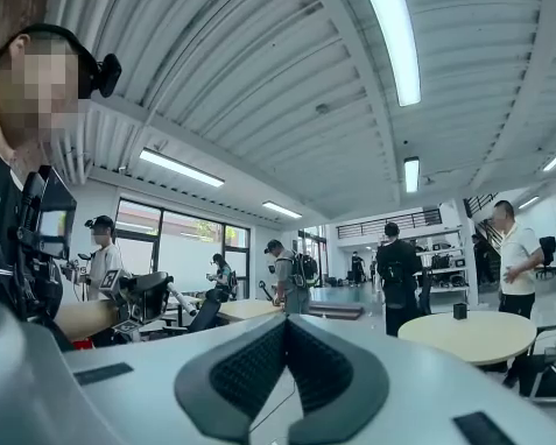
Of the spot at x=133, y=295 and the spot at x=384, y=94, the one in front from the camera's view is the spot at x=133, y=295.
The vector from the spot at x=381, y=220 to the spot at x=150, y=183 has a length of 673 centimeters.
Measured from the camera, the farther of the spot at x=381, y=220 and the spot at x=150, y=183 is the spot at x=381, y=220.
Weighing the spot at x=351, y=72 against the spot at x=279, y=299 for camera distance, the nearer is the spot at x=351, y=72.
The estimated depth of the spot at x=360, y=135 from the camera is 197 centimeters.
